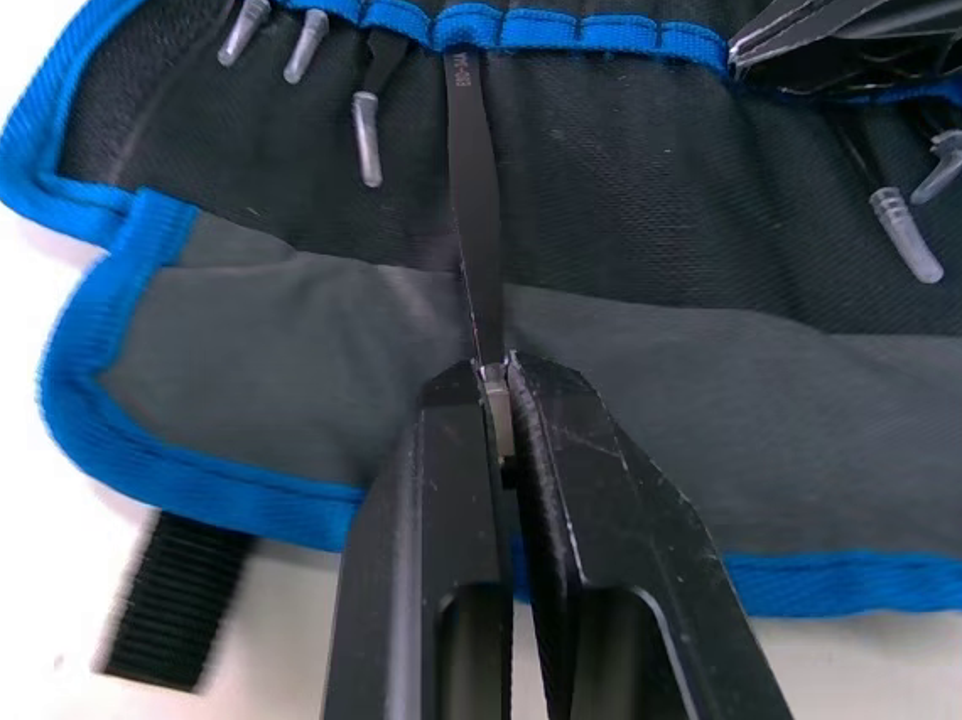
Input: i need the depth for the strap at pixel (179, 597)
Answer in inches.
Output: Approximately 3.6 in.
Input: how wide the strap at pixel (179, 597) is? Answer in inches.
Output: Just about 0.5 in.
